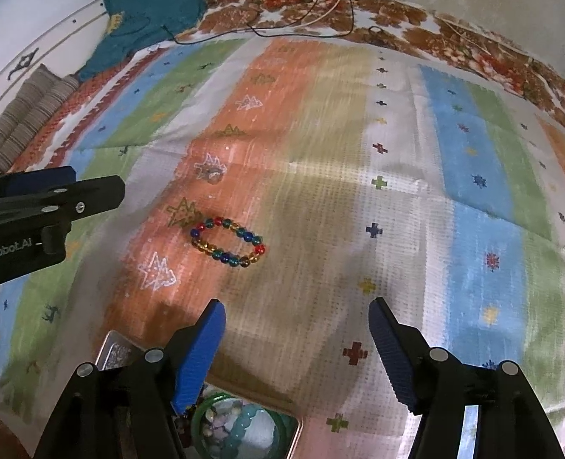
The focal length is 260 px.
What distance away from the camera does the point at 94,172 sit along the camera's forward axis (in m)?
0.308

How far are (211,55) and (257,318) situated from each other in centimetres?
52.8

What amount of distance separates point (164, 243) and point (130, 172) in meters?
0.131

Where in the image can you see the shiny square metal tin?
(289, 451)

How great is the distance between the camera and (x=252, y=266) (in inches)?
9.10

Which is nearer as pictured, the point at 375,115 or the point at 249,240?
the point at 249,240

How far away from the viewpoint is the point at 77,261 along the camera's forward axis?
23.4cm

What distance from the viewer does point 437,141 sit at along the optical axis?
11.61 inches

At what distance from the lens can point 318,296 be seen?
0.698 feet

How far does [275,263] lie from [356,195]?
0.107 m

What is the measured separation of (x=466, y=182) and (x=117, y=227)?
414 millimetres

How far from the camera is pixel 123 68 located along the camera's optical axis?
0.503m

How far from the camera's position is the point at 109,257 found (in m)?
0.232

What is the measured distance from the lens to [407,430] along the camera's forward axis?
13.9cm

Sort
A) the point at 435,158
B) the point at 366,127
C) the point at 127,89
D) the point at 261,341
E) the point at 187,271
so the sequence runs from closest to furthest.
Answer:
the point at 261,341 < the point at 187,271 < the point at 435,158 < the point at 366,127 < the point at 127,89

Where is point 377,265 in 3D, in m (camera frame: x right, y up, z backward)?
(0.084, -0.031, -0.219)

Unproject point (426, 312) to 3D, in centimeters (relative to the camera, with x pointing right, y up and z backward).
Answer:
(12.4, -7.1, -19.2)
